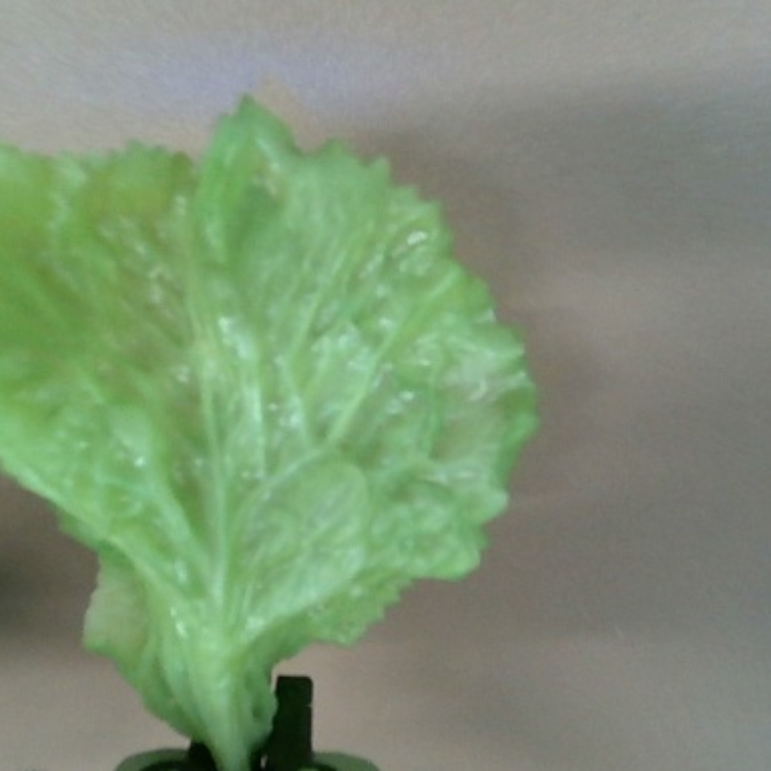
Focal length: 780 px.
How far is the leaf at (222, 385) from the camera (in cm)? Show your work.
Physical span ≈ 8.1 cm
Opposite edges: (55, 506), (444, 226)
Span in the image = √((444 − 55)² + (506 − 226)²) = 479 px
Depth = focal length × physical span ÷ span in the image = 780 × 8.1 ÷ 479 = 13.2 cm
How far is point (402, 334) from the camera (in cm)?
13.1
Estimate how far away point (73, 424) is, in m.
0.12
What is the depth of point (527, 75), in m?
0.15
